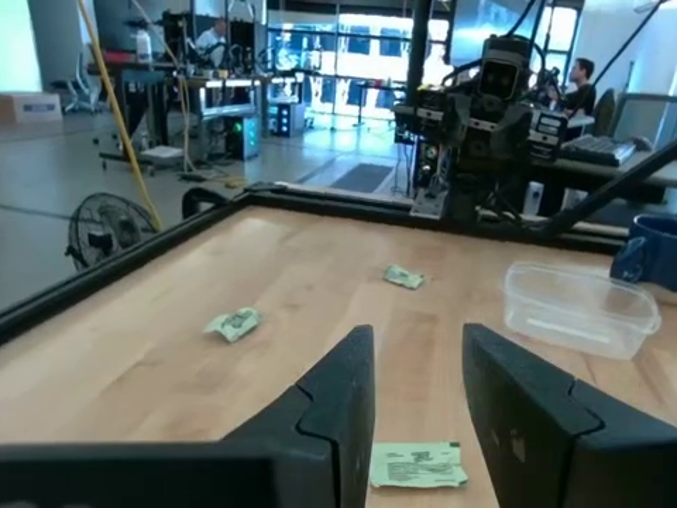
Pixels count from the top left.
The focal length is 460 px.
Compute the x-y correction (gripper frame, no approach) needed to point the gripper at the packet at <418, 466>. 1.8 cm right, 16.9 cm down
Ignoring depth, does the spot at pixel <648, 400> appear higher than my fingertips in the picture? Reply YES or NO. NO
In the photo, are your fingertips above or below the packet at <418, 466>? above
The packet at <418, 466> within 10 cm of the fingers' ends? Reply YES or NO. NO
